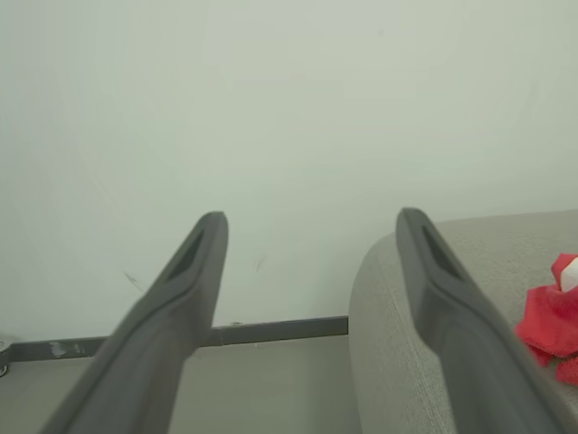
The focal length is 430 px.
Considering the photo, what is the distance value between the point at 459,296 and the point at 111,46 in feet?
2.680

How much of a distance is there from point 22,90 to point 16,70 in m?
0.034

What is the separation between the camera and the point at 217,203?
0.831m

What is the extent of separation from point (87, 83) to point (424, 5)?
59.6 centimetres

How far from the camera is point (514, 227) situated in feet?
1.855

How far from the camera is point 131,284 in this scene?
0.922 metres

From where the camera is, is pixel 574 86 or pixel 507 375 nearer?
pixel 507 375

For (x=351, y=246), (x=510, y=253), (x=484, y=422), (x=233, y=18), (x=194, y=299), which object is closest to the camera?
(x=484, y=422)

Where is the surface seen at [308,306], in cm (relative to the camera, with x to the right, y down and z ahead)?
(4.3, 19.8, 94.2)

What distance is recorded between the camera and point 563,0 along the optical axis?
0.709m

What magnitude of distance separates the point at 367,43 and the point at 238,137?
0.916 feet

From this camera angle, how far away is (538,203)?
84.3 centimetres

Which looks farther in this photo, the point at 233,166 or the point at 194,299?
the point at 233,166

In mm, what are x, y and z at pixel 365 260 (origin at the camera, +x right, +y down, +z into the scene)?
(114, 65, 642)

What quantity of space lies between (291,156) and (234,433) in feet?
1.707

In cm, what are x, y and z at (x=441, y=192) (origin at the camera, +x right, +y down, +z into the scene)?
(29.7, -4.9, 84.2)

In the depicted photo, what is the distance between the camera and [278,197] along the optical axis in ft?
2.787

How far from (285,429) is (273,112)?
0.574m

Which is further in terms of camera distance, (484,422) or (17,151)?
(17,151)

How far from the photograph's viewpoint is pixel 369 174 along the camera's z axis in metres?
0.830

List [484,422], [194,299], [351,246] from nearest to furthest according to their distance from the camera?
[484,422] → [194,299] → [351,246]

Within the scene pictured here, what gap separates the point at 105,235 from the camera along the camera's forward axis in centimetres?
88.2

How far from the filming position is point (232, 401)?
2.689ft
